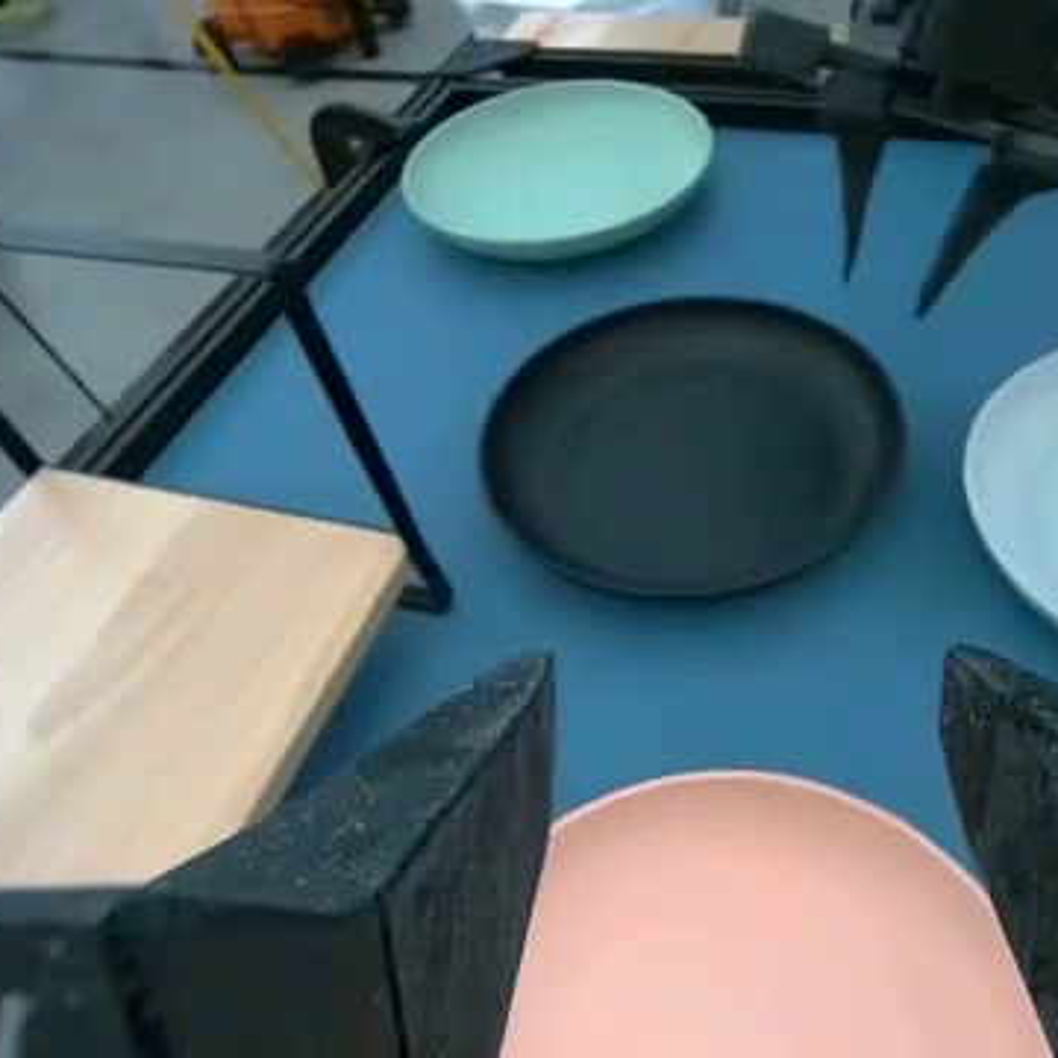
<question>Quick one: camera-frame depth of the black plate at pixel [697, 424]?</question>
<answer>46.9 centimeters</answer>
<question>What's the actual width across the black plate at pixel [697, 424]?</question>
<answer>19.3 centimeters</answer>
